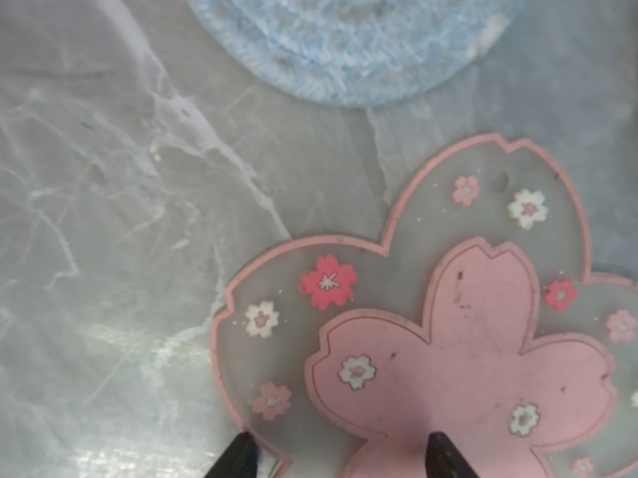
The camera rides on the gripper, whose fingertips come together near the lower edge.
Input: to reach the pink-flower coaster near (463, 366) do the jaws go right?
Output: yes
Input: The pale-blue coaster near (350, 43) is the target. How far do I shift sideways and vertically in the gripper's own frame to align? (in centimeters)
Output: right: 0.1 cm, up: 9.9 cm
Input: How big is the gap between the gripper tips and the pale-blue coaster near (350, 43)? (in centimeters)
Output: 10.7 cm
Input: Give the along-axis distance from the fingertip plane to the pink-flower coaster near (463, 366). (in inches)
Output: 0.6 in
